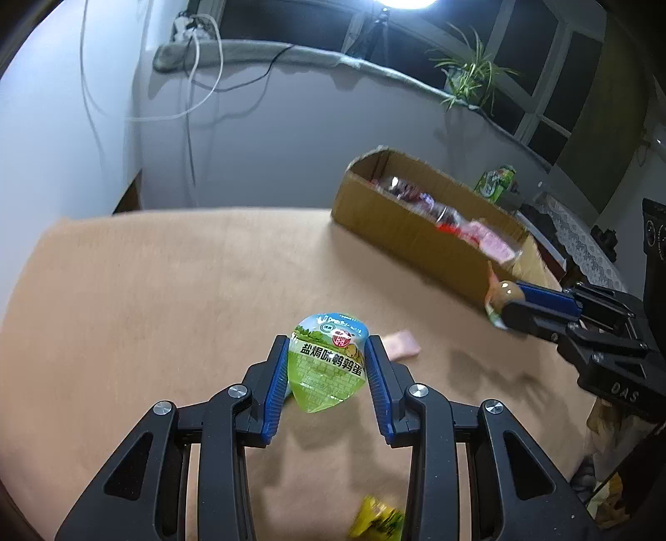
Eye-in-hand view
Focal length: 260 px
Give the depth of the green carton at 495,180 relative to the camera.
740 mm.
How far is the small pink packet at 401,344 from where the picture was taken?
It's 188 mm away.
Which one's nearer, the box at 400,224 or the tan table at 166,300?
the tan table
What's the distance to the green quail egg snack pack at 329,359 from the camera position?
About 106 mm.
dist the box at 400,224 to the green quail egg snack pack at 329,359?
Roughly 167 mm in a straight line.
